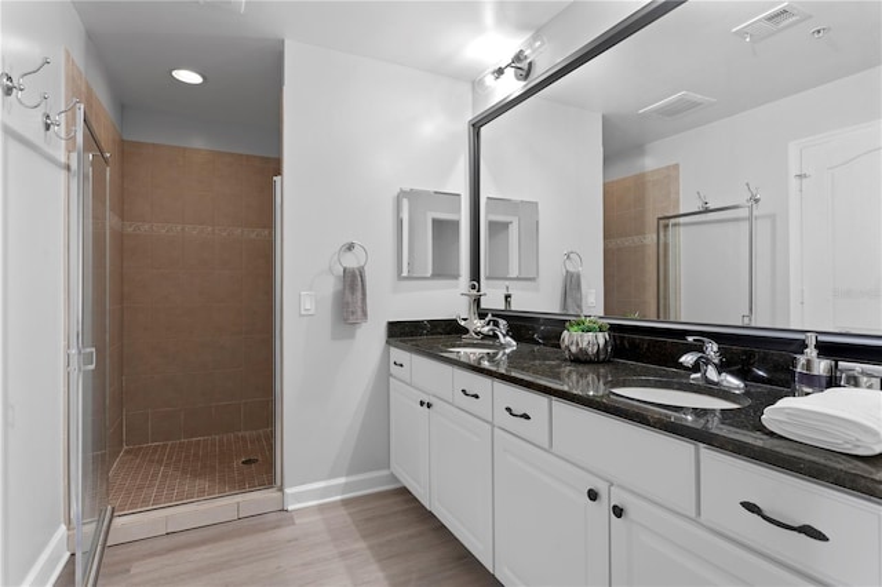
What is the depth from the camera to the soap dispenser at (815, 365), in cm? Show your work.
Edges: (812, 332), (815, 392)
Real size across the view: about 15.8 cm
Size in the image = sqrt((815 - 812)^2 + (392 - 332)^2) = 60 px
Focal length: about 460 px
Depth = focal length * real size / size in the image = 460 * 15.8 / 60 = 121.1 cm
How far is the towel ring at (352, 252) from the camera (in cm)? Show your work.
Edges: (336, 254), (368, 254)
Real size across the view: about 18.2 cm
Size in the image = 368 - 336 = 32 px
Depth = focal length * real size / size in the image = 460 * 18.2 / 32 = 261.6 cm
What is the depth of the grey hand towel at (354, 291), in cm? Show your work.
Edges: (353, 266), (355, 324)
Real size across the view: about 31.7 cm
Size in the image = sqrt((355 - 353)^2 + (324 - 266)^2) = 58 px
Depth = focal length * real size / size in the image = 460 * 31.7 / 58 = 251.4 cm
